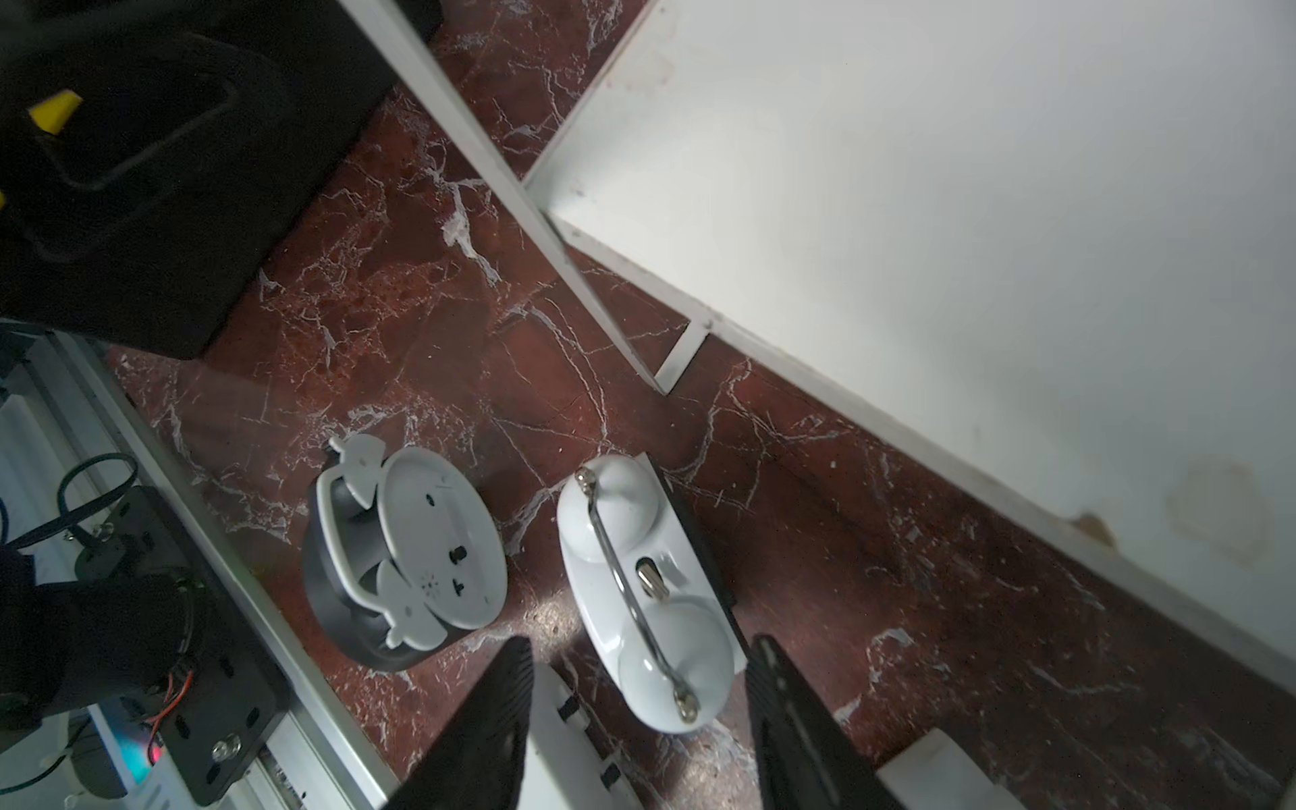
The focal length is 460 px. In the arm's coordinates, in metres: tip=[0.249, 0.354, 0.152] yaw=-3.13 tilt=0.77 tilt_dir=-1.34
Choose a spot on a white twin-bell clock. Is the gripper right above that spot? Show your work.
White twin-bell clock: pixel (646, 609)
Spot straight below the gripper: (671, 623)
Error right in the image: about -0.008 m
Error up in the image: about 0.003 m
Image right, in the arm's axes = (cos(yaw), sin(yaw)) = (cos(-3.13), sin(-3.13)) = (-1.000, -0.012)
Image up, in the arm's axes = (-sin(yaw), cos(yaw)) = (0.012, -1.000)
Move = error right * image right + error up * image up = -0.008 * (-1.000, -0.012) + 0.003 * (0.012, -1.000) = (0.008, -0.003) m
New position = tip + move = (0.249, 0.354) + (0.008, -0.003) = (0.257, 0.351) m
Length of the move = sqrt(0.008^2 + (-0.003)^2) = 0.009 m
Lined up (within 0.02 m)? 0.009 < 0.02, so yes
